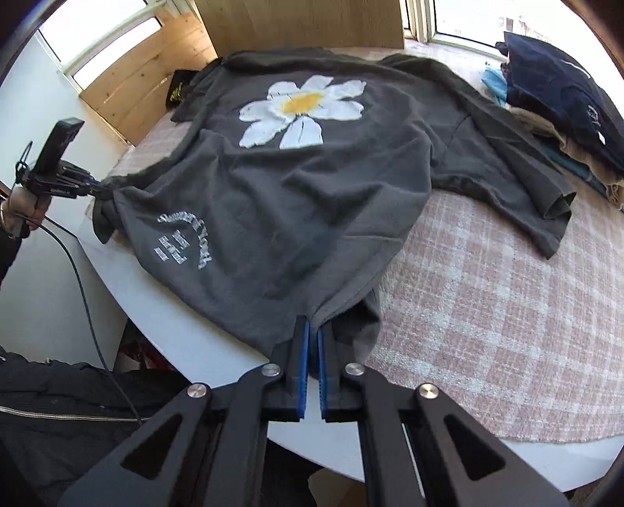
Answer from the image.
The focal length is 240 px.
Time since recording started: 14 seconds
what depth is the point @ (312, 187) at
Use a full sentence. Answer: From the viewpoint of this photo, the point @ (312, 187) is 19cm away.
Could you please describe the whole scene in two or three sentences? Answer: A dark grey top with a large white and yellow flower print is spread out on a table with a pink and white checked cloth. A black gripper holds its edge in the foreground, while a person's hand holds another black device on the left. More folded or piled fabrics sit on the right side of the table, near a window.
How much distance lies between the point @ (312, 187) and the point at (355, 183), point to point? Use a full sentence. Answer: The point @ (312, 187) and the point at (355, 183) are 4cm apart.
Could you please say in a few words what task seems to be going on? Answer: Folding or spreading out a garment
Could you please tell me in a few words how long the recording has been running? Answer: 14 seconds
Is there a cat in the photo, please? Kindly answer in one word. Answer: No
